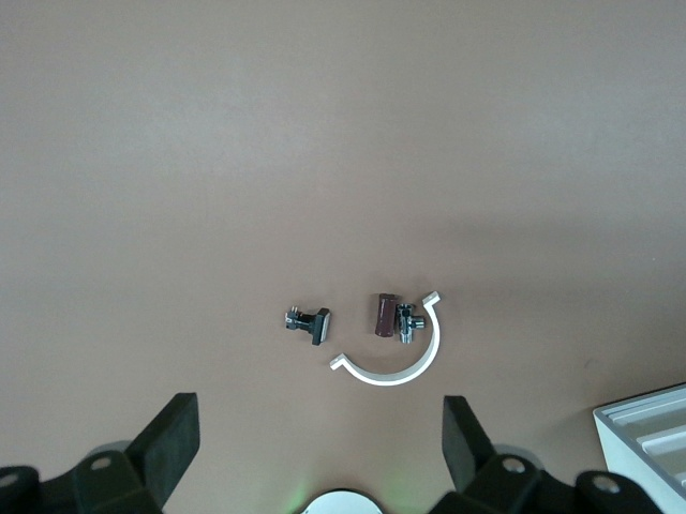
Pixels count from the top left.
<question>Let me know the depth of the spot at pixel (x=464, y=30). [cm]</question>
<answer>55.5 centimetres</answer>
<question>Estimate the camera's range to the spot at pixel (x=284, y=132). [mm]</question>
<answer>590 millimetres</answer>
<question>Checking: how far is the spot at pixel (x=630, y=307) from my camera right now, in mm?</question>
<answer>629 millimetres</answer>
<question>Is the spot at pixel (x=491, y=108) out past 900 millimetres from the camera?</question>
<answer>no</answer>
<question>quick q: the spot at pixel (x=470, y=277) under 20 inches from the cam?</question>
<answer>no</answer>
